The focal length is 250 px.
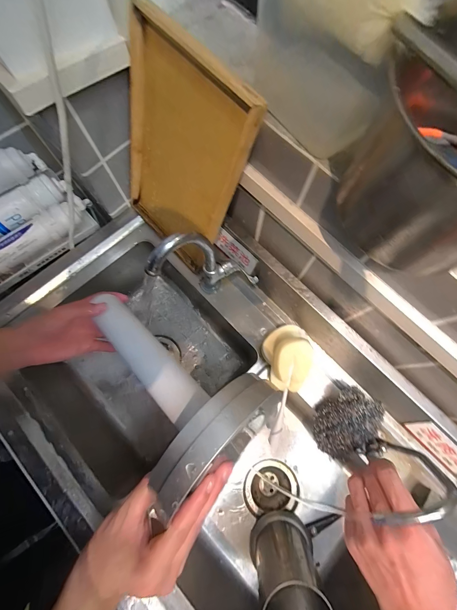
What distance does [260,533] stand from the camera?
47.7 centimetres

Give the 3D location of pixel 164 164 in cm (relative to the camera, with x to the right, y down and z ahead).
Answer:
(-10.3, -22.5, 40.7)

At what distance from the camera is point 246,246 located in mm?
429

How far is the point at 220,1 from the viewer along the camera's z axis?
29.1 cm

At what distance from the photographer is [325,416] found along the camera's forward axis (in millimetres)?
378

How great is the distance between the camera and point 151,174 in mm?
426

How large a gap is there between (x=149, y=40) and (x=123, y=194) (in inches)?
8.63

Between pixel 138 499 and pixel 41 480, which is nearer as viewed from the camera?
pixel 138 499

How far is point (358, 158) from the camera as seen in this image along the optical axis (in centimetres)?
20.4

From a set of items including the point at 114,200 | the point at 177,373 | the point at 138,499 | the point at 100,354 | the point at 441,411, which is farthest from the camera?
the point at 100,354

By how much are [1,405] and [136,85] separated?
1.681 feet

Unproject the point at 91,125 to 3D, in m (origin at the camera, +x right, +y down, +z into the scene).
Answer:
(-0.202, -0.264, 0.375)

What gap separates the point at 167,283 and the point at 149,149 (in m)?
0.292

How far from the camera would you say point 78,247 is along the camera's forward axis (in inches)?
19.04

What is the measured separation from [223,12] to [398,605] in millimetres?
650

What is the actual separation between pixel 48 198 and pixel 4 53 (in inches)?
9.94

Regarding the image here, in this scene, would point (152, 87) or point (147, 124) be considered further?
point (147, 124)

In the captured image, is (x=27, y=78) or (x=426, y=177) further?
(x=27, y=78)

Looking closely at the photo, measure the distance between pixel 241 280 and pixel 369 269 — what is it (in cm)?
22.8

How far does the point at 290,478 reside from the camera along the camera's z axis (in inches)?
20.75

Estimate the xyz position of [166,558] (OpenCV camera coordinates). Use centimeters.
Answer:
(-4.9, 20.3, 20.3)

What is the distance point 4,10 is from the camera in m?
0.180

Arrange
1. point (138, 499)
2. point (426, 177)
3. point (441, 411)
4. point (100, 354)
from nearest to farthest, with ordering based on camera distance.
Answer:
1. point (426, 177)
2. point (138, 499)
3. point (441, 411)
4. point (100, 354)
